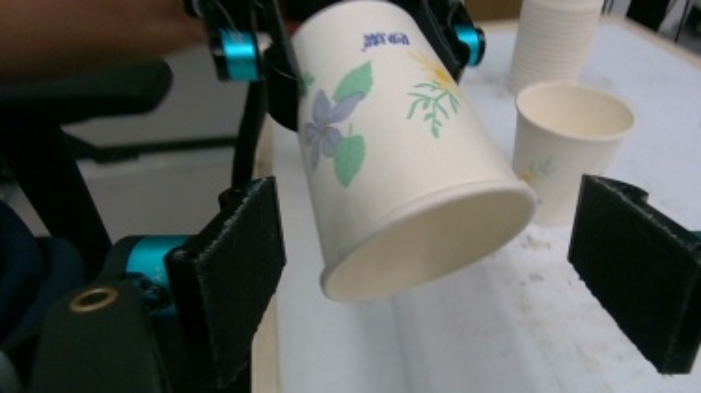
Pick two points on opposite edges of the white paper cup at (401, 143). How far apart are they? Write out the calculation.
Physical span ≈ 5.1 cm
Opposite edges: (302, 158), (483, 131)
Span in the image = √((483 − 302)² + (158 − 131)²) = 183 px
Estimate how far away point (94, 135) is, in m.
1.50
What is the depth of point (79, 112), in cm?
37.2
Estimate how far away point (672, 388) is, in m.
0.21
